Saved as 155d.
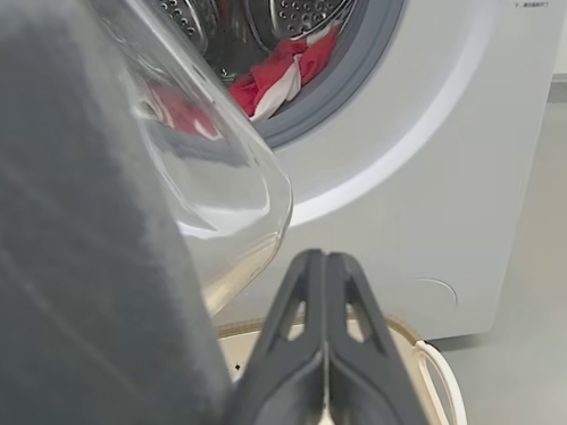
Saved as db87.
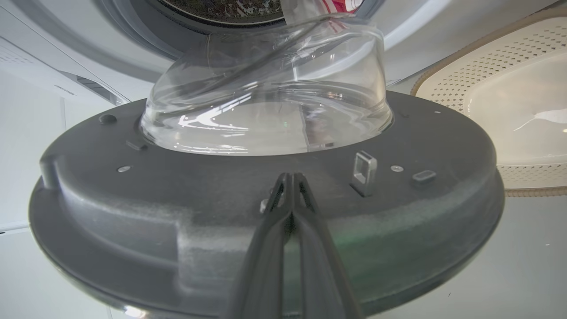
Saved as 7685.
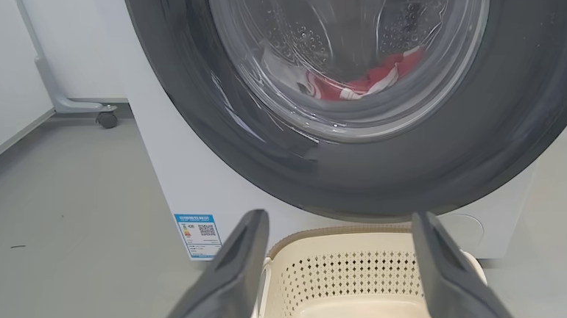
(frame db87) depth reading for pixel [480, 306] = 40.8 cm
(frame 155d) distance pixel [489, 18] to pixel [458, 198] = 16.5 cm
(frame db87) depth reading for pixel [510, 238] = 37.1 cm
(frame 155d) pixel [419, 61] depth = 41.2 cm
